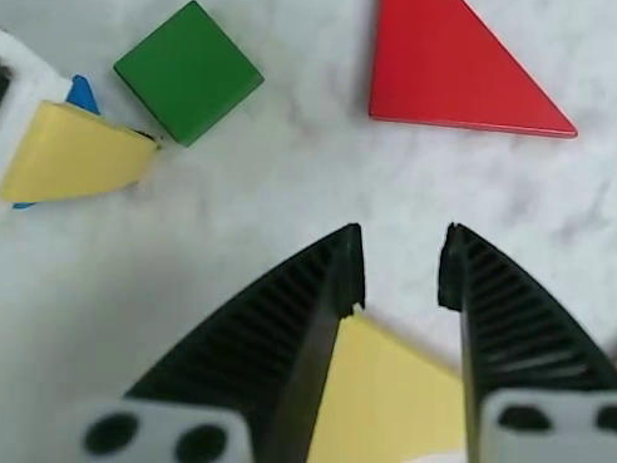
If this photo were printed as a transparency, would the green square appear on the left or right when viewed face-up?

left

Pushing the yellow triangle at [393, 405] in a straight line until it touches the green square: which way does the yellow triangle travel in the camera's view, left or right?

left

